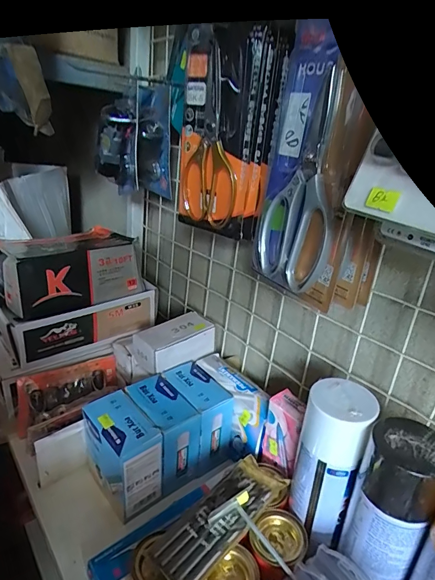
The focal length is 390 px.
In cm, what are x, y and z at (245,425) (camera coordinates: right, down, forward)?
(3.6, 17.3, 50.0)

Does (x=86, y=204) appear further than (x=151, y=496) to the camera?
Yes

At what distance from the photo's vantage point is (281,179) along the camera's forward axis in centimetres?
40.8

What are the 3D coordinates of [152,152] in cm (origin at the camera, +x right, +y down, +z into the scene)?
(-10.5, -22.2, 63.2)

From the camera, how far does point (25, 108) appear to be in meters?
0.572

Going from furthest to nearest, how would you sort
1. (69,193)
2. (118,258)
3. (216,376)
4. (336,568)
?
(69,193) → (118,258) → (216,376) → (336,568)

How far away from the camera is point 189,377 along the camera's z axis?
532mm

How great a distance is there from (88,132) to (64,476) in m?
0.758

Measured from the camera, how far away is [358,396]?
1.223ft

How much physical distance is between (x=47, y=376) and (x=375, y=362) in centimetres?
43.0

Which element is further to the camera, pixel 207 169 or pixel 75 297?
pixel 75 297

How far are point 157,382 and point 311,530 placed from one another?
245mm

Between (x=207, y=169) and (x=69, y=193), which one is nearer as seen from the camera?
(x=207, y=169)

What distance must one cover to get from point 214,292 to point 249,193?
204 mm

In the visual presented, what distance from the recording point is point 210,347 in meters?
0.594

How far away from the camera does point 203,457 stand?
503mm

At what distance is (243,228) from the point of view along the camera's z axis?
49.0 centimetres

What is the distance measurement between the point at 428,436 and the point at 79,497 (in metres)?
0.446

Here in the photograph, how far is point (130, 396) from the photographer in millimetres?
491

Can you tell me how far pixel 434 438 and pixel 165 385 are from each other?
31.3 cm

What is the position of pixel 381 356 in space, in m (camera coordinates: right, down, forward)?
(0.184, 0.075, 0.437)

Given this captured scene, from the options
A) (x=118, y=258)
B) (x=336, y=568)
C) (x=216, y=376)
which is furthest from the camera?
(x=118, y=258)

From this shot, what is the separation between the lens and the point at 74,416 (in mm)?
488
